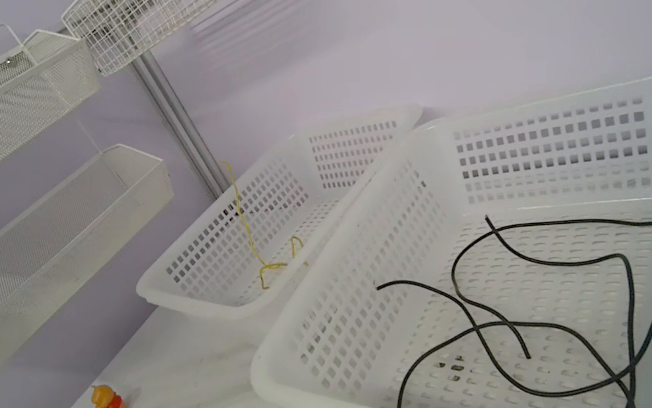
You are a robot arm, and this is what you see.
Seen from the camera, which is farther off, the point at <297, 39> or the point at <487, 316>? point at <297, 39>
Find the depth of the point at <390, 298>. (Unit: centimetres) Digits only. 44.8
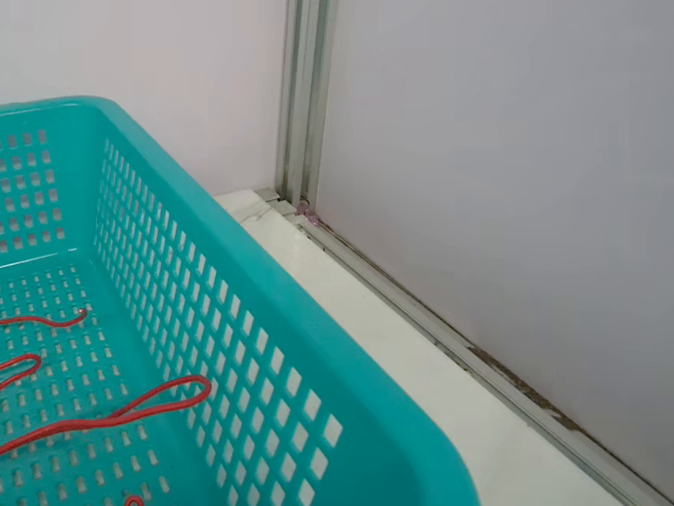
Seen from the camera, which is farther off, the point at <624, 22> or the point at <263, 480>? point at <624, 22>
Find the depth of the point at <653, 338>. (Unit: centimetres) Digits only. 33.7
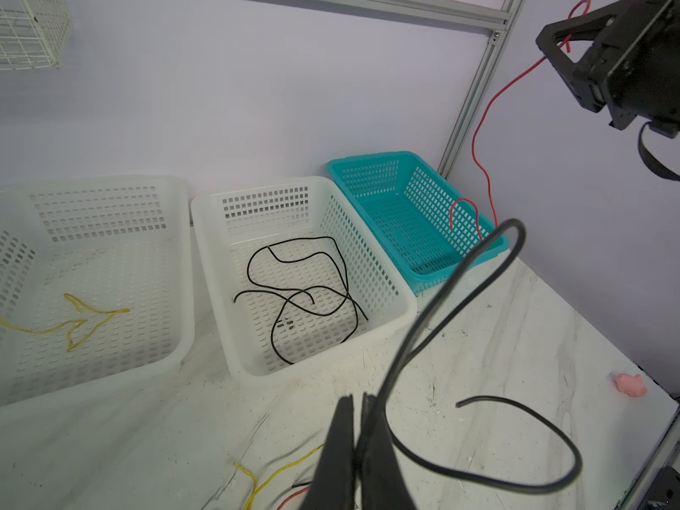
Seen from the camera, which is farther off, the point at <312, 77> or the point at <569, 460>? point at <312, 77>
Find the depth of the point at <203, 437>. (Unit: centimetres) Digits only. 37.3
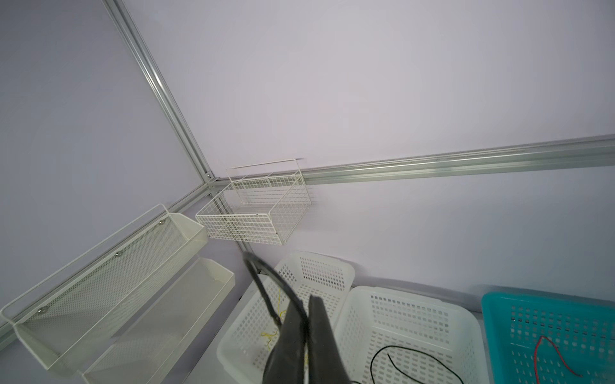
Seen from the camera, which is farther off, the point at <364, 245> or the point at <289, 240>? point at <289, 240>
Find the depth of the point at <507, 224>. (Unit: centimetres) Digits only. 40.1
